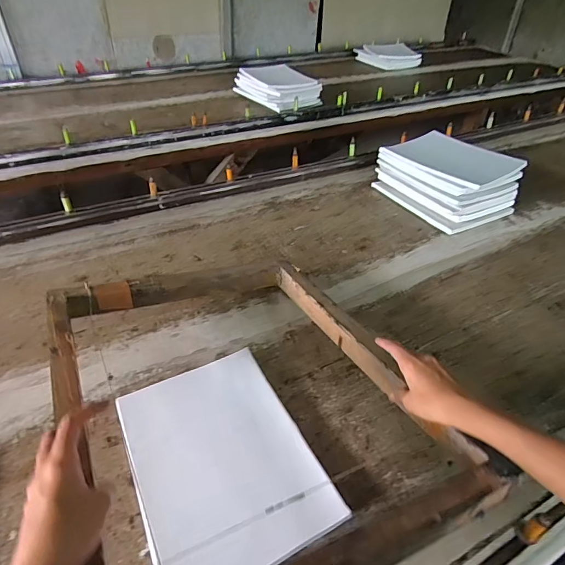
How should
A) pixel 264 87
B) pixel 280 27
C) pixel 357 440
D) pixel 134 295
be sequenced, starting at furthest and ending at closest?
pixel 280 27 > pixel 264 87 > pixel 134 295 > pixel 357 440

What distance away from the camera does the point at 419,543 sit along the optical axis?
334 millimetres

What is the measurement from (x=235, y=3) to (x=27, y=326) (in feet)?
7.361

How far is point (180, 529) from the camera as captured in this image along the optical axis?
1.406ft

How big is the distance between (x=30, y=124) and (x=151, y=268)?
985mm

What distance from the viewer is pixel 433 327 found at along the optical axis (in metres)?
0.703

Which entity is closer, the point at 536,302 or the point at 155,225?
the point at 536,302

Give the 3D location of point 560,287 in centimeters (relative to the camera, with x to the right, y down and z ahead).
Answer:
(53.3, 1.0, 78.4)

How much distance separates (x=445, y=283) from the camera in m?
0.783

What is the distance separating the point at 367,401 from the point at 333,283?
10.13 inches

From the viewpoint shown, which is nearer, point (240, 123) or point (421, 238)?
point (421, 238)

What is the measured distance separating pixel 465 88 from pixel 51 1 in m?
1.917

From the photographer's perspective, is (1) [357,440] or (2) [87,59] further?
(2) [87,59]

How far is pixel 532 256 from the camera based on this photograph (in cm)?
85.5

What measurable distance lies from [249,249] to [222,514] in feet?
1.718

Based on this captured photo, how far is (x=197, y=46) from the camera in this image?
226.2cm

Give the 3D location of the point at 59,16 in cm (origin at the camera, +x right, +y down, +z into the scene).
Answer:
(-105.5, -126.0, 193.5)

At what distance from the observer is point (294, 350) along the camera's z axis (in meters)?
0.651

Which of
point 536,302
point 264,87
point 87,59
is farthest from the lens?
point 87,59

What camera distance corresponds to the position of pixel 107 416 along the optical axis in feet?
1.843

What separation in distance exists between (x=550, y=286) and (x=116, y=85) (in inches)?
68.41

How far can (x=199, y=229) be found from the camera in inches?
36.20

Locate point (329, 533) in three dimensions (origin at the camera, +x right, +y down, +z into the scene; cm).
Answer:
(5.1, 27.3, 44.4)
